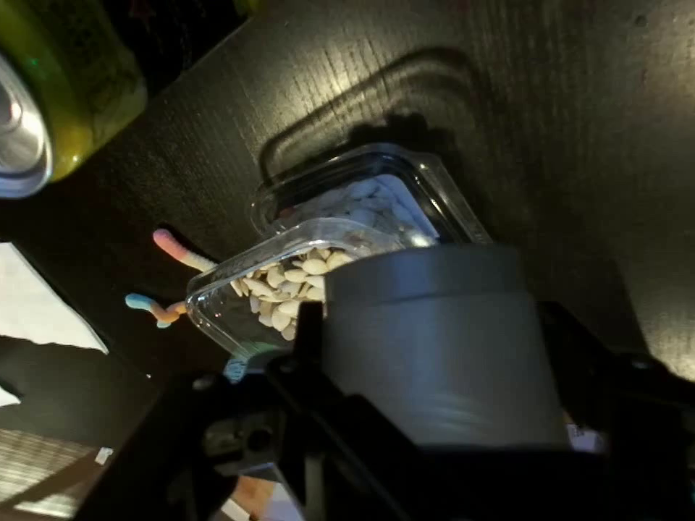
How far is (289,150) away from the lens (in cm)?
29.0

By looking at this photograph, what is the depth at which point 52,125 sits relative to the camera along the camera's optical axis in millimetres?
119

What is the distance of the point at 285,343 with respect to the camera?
33.2 cm

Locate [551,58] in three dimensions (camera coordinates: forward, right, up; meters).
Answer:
(0.216, 0.082, 0.081)

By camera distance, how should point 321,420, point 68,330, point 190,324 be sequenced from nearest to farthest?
point 321,420
point 190,324
point 68,330

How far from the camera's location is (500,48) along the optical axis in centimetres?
21.8

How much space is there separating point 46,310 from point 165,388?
0.154 meters

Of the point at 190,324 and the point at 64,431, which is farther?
the point at 64,431

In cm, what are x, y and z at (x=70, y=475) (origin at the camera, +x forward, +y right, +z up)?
(227.8, -120.6, -93.9)

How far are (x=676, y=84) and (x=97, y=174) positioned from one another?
1.084 ft

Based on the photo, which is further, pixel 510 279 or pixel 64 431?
pixel 64 431

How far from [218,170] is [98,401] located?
545 millimetres

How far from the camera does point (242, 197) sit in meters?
0.331

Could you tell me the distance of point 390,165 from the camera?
27.3 cm

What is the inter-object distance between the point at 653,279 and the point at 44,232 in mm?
438

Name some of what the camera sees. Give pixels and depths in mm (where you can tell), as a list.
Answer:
- clear bowl (226, 307)
- yellow-green can (78, 95): 123 mm

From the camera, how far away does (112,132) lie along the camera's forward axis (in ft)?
0.466

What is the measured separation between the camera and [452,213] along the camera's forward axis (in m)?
0.286
